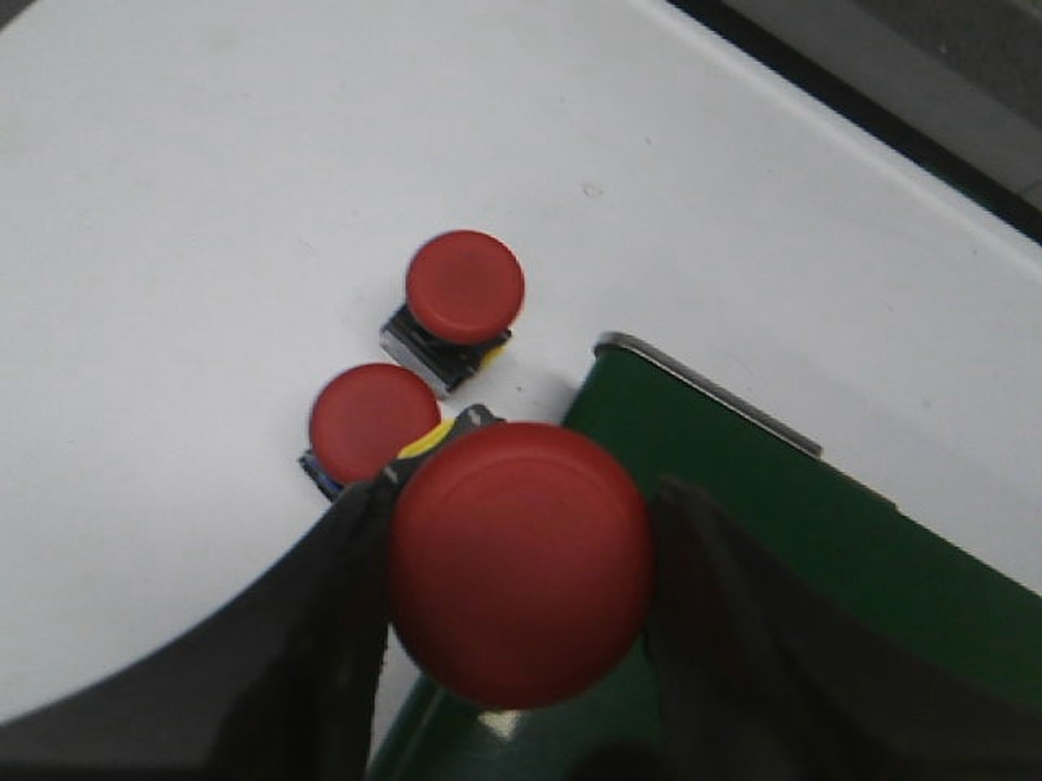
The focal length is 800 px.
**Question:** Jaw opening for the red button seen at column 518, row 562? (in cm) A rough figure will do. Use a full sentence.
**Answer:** The breadth of the red button seen at column 518, row 562 is about 4 cm.

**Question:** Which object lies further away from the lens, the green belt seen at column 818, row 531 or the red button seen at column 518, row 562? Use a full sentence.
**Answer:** Given the green belt seen at column 818, row 531 and the red button seen at column 518, row 562, the farther one from the lens is the green belt.

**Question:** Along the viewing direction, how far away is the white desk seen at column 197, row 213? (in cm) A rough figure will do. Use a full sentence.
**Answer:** In camera coordinates, the white desk seen at column 197, row 213 has a depth of 31 cm.

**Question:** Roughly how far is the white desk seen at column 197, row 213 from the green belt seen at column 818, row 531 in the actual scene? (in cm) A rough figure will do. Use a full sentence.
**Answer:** A straight line from the white desk seen at column 197, row 213 to the green belt seen at column 818, row 531 would be 25 cm long.

